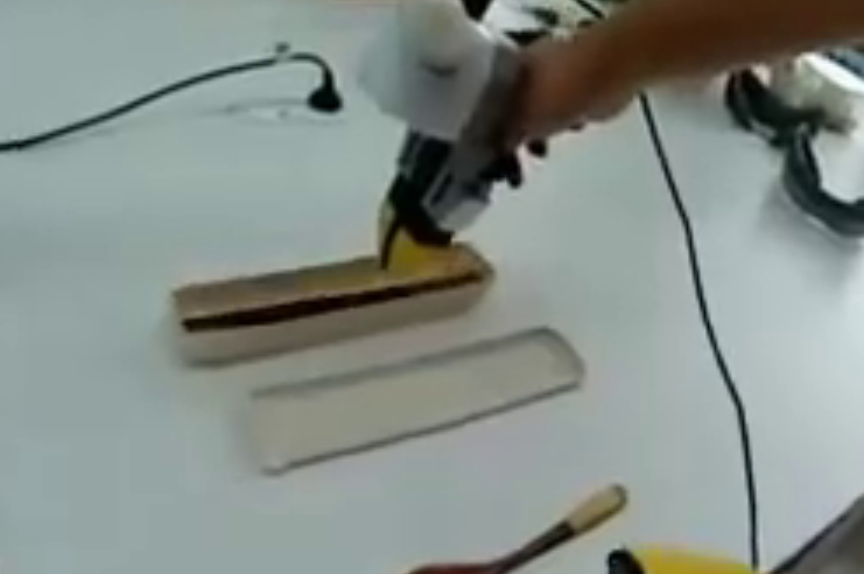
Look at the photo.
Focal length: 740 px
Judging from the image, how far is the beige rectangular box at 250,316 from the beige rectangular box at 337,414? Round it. I get 4 inches.
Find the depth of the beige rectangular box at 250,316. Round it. Depth: 19 inches.
